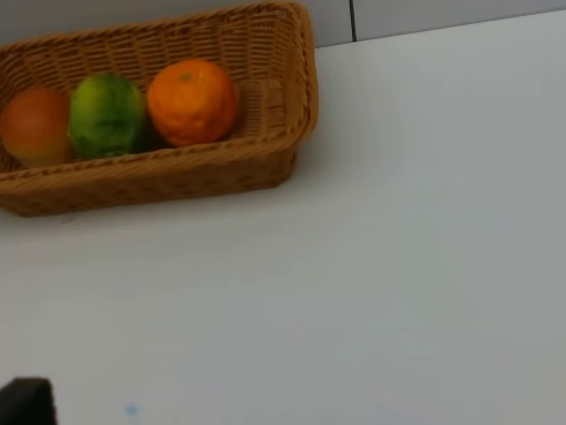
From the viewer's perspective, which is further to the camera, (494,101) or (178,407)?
(494,101)

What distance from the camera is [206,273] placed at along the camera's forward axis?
0.497 m

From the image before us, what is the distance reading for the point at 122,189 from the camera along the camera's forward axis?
1.730 ft

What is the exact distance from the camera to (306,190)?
540 millimetres

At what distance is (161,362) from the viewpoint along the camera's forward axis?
0.449m

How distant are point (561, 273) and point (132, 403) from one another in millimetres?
284

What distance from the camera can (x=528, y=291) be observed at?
0.441 meters

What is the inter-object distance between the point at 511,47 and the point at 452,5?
0.069 meters

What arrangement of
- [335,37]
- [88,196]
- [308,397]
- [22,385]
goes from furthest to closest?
[335,37], [88,196], [308,397], [22,385]

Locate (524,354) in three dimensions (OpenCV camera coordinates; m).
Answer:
(0.143, 0.084, 0.411)

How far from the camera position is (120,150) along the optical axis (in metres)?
0.529

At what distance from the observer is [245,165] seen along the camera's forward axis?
19.95 inches

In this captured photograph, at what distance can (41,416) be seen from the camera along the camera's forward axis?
113mm

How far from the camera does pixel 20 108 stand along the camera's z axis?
0.552 m

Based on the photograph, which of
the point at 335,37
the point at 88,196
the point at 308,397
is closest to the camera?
the point at 308,397

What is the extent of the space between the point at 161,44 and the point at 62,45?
0.085m

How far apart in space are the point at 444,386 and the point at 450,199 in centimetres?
15.5

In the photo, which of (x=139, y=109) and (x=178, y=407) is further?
(x=139, y=109)

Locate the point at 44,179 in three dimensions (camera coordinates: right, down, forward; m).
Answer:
(-0.167, -0.023, 0.491)

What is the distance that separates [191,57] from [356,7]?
0.158 metres

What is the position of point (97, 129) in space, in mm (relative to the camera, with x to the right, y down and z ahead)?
(-139, -62, 523)

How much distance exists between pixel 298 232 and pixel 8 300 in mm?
217
